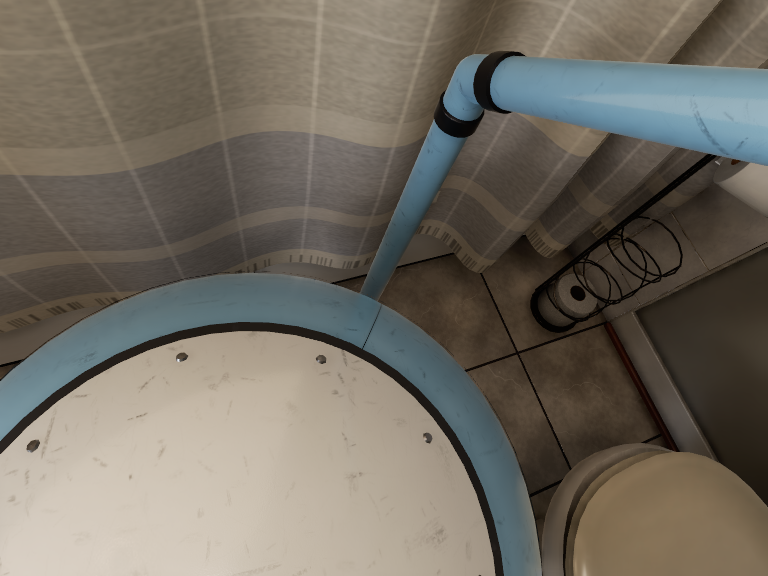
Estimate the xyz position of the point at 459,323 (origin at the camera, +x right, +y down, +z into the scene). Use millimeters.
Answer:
(191, 90, 1142)

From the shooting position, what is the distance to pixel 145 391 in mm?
258

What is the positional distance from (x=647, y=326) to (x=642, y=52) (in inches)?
32.49

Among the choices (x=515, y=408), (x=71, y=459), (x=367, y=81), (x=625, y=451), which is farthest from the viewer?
(x=515, y=408)

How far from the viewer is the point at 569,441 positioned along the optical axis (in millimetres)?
1079

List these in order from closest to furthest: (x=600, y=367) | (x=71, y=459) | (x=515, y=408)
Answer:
(x=71, y=459) < (x=515, y=408) < (x=600, y=367)

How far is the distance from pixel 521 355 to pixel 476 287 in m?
0.207

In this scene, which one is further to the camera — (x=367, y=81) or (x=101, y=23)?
(x=367, y=81)

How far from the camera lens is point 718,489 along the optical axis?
64.0 centimetres

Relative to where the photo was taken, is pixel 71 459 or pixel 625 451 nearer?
pixel 71 459

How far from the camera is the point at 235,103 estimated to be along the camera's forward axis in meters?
0.474

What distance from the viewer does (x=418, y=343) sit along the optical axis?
1.232 ft

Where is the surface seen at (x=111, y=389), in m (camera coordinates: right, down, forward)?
(-0.157, 0.058, 0.261)

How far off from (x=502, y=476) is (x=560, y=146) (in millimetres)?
457

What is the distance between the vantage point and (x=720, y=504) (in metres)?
0.631

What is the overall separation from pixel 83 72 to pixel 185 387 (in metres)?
0.286

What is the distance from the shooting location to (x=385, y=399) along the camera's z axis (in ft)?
0.952

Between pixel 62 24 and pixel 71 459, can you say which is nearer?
pixel 71 459

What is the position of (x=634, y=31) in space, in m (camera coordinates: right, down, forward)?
(0.260, -0.266, 0.469)

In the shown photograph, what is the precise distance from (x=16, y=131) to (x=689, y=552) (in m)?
0.894

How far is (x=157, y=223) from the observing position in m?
0.561

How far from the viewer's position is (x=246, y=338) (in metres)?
0.293

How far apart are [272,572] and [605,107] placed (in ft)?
0.882
